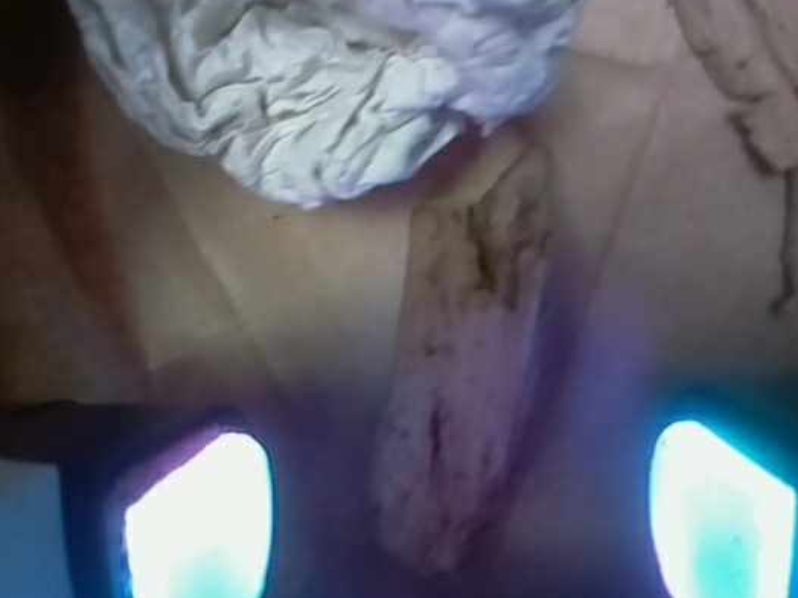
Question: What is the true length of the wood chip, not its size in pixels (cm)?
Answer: 6.4

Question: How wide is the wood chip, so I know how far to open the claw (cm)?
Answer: 2.1

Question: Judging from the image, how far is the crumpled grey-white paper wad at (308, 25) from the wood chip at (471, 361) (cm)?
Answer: 4.7

